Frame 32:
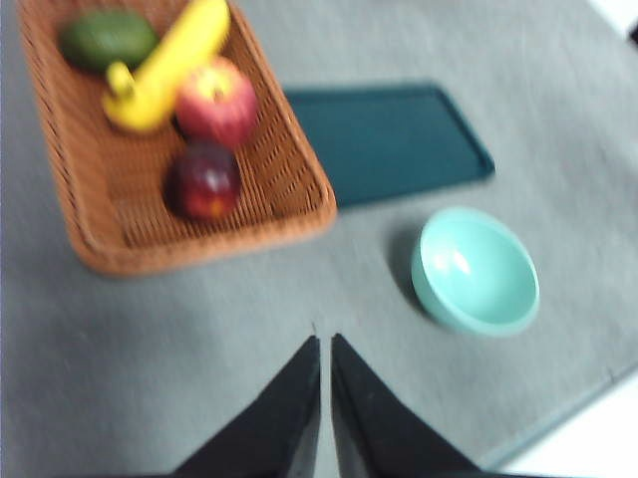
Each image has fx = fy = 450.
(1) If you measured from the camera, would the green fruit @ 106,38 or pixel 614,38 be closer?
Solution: green fruit @ 106,38
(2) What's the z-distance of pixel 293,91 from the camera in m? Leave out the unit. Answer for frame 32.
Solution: 0.514
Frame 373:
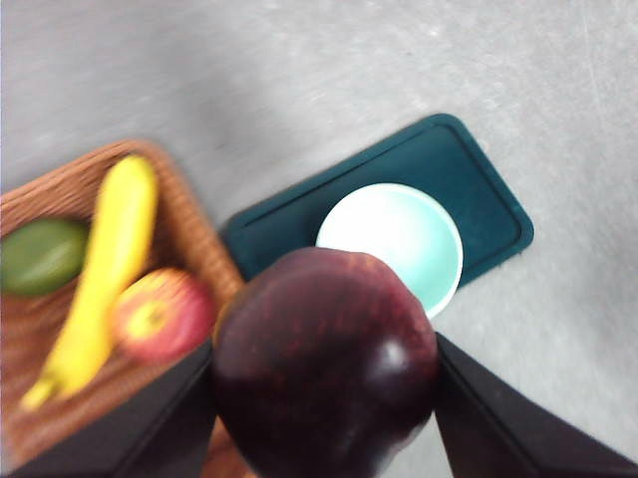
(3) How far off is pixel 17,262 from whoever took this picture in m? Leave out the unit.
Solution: 0.354
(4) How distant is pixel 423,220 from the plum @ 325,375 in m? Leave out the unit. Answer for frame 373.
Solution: 0.332
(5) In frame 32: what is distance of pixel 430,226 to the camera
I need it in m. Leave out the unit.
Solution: 0.418
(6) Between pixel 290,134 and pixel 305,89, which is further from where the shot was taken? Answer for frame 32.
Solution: pixel 305,89
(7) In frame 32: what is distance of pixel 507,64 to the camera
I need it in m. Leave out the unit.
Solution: 0.709
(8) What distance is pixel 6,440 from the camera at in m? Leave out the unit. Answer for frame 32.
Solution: 0.276
